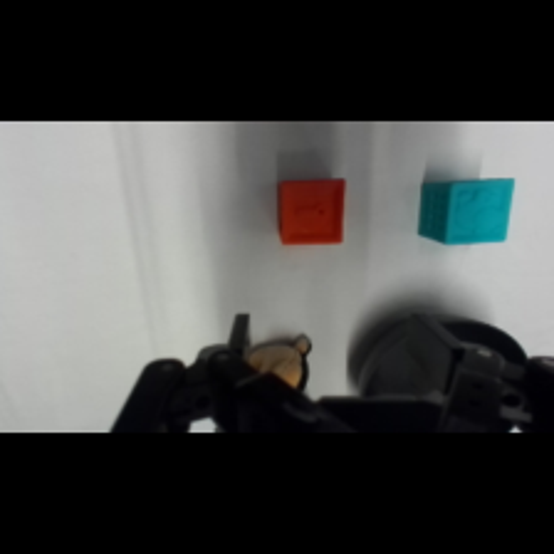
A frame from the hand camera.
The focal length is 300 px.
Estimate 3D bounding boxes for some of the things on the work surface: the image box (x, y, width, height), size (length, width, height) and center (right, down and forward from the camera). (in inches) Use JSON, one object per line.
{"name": "teal cube block", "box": [418, 178, 96, 67], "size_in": [2.4, 2.2, 2.0], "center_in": [7.0, -2.5, 11.5]}

